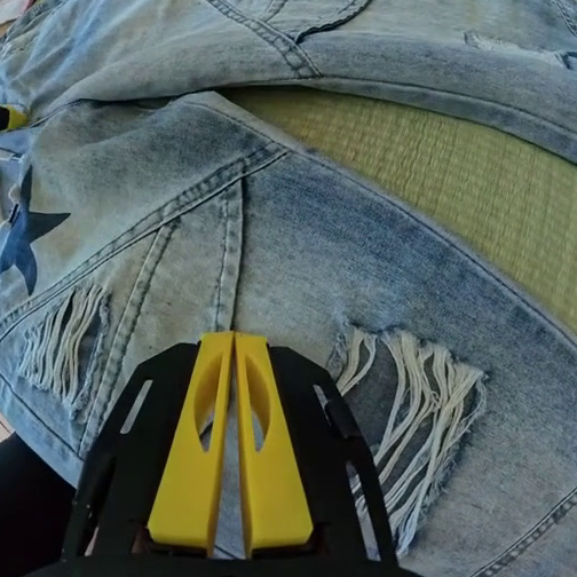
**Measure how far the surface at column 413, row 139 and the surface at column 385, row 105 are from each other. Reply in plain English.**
The distance of the surface at column 413, row 139 from the surface at column 385, row 105 is about 24 mm.

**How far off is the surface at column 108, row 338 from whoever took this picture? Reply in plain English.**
From where the picture was taken, the surface at column 108, row 338 is about 161 mm away.

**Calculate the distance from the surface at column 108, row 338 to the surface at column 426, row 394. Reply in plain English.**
Between the surface at column 108, row 338 and the surface at column 426, row 394, the distance is 169 mm.

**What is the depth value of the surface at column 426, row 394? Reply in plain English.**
The range from the camera to the surface at column 426, row 394 is 136 mm.

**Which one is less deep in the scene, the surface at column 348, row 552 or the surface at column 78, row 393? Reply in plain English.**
In the depth comparison of the surface at column 348, row 552 and the surface at column 78, row 393, the closer one is the surface at column 348, row 552.

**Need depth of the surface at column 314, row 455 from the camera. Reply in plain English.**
In this image, the depth of the surface at column 314, row 455 is roughly 71 mm.

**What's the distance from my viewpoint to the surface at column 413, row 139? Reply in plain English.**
The camera is separated from the surface at column 413, row 139 by 153 mm.

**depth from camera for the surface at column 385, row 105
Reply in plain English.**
From where the picture was taken, the surface at column 385, row 105 is about 157 mm away.

